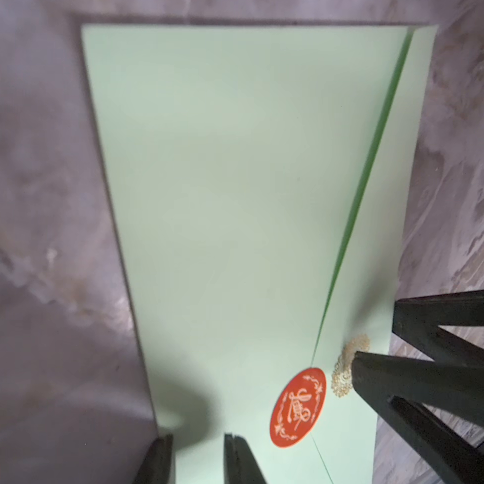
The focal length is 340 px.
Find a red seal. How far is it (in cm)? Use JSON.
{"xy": [297, 411], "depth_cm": 12.4}
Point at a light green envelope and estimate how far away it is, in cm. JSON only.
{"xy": [247, 120], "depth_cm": 7.9}
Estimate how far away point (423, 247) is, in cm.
14.4
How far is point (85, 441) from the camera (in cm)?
8.0
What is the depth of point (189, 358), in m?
0.09
